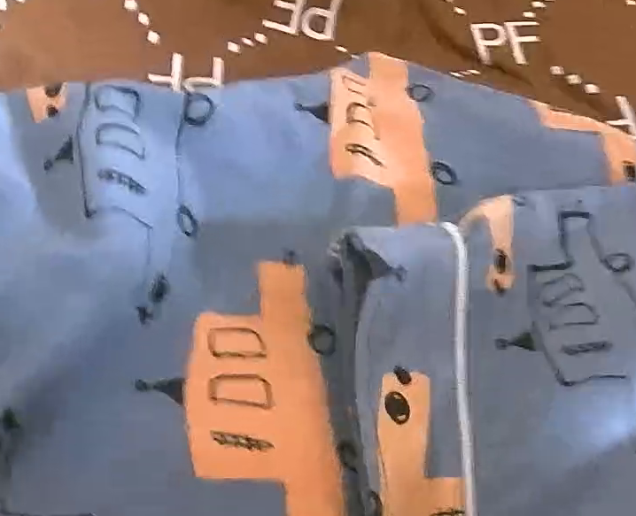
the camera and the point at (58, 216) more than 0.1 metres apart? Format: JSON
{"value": true}

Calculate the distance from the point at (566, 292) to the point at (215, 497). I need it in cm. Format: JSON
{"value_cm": 13.5}

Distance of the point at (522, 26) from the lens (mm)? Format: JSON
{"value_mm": 310}

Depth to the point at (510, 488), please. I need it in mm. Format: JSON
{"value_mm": 166}

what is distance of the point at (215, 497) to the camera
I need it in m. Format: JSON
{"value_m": 0.163}

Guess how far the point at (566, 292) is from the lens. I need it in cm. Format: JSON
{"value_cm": 21.6}

